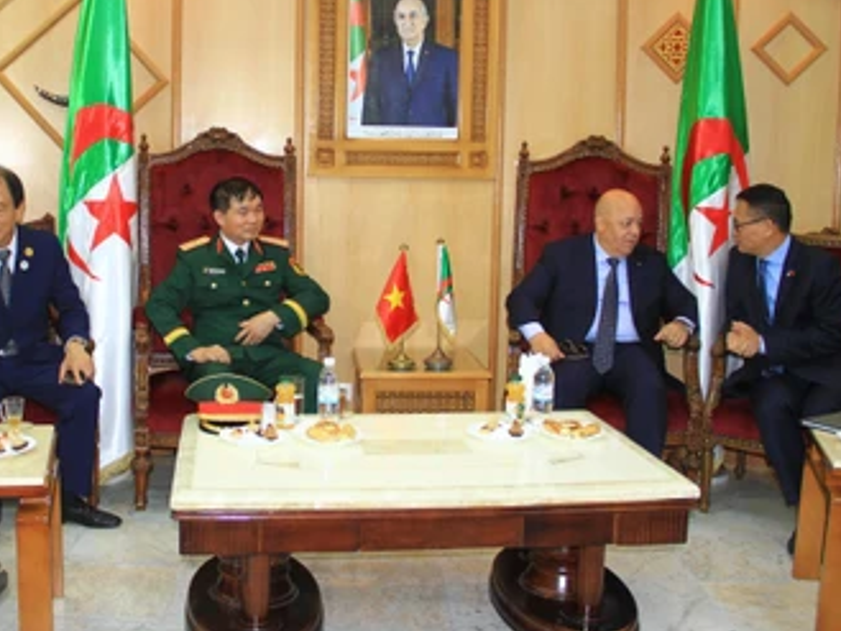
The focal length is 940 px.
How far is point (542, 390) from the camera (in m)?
2.811
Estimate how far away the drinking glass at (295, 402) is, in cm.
263.5
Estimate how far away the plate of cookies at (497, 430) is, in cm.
258.8
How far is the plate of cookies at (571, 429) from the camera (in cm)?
261.9
